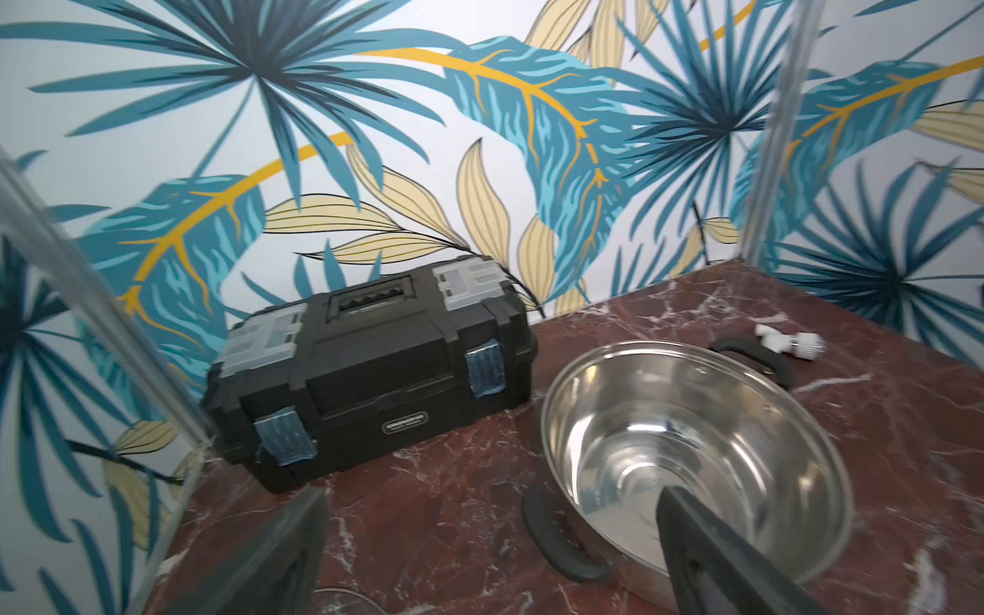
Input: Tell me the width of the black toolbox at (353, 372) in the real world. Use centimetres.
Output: 23 centimetres.
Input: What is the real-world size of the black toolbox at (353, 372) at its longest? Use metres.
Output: 0.38 metres.
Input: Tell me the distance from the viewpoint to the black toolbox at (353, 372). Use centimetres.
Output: 41 centimetres.
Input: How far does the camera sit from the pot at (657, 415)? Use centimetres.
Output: 46 centimetres.
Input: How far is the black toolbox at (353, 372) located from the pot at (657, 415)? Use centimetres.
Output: 39 centimetres.
